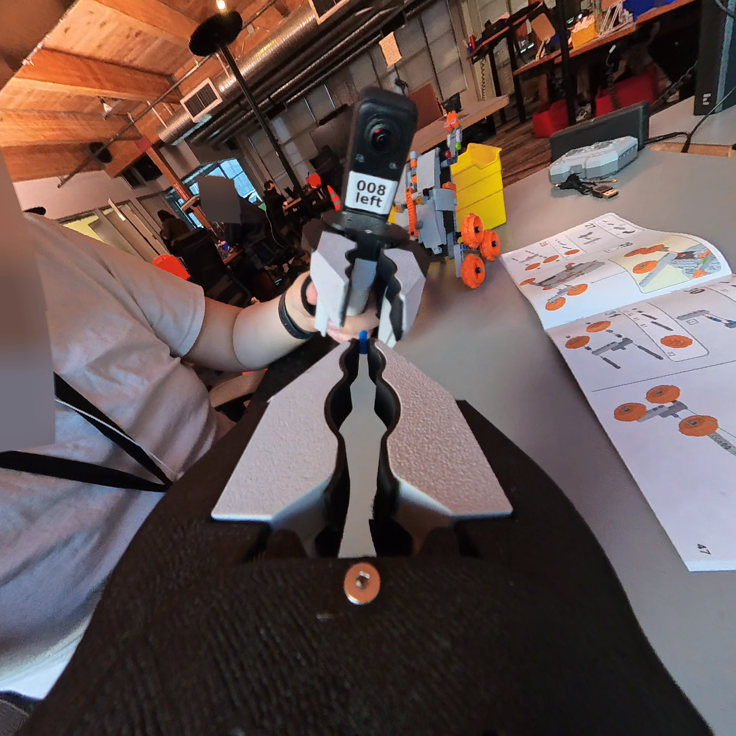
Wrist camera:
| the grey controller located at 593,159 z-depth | 0.434 metres |
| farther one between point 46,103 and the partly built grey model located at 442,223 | point 46,103 |
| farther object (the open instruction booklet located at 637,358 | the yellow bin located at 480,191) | the yellow bin |
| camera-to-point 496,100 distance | 1.351 metres |
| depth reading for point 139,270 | 0.397 metres |
